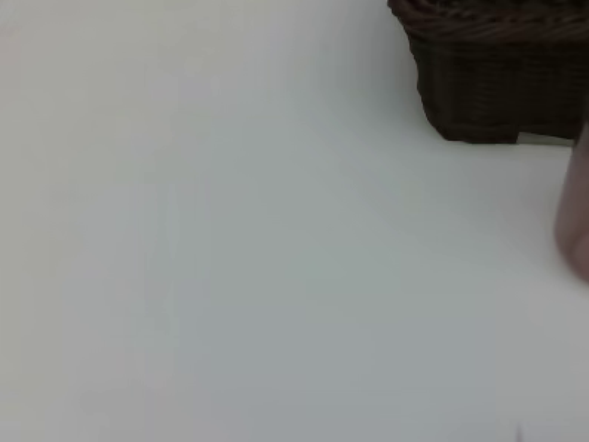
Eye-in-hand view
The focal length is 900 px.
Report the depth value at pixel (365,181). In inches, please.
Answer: 20.2 inches
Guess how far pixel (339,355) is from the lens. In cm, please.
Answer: 43.1 centimeters
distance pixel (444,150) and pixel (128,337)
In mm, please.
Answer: 215 millimeters
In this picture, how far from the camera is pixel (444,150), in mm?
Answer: 529 millimeters
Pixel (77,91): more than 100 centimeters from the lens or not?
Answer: No
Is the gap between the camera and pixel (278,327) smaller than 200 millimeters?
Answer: No
